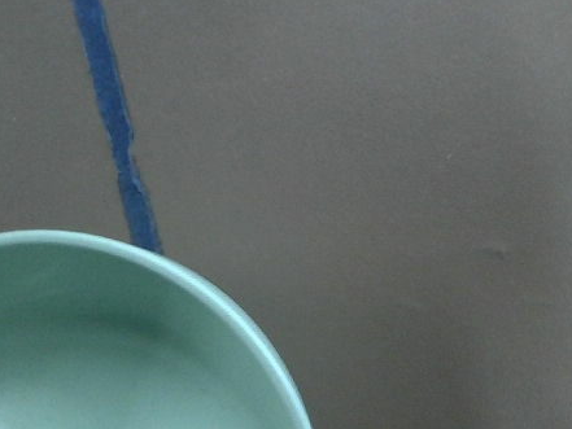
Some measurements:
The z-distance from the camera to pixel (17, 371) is 187 millimetres.
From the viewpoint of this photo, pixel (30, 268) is 172 millimetres away.
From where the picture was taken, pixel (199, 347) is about 182 millimetres away.
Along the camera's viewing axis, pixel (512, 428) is 185 millimetres out.
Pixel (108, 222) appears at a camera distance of 198 millimetres.
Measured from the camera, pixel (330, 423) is 191 millimetres away.
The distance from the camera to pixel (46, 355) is 187 millimetres.
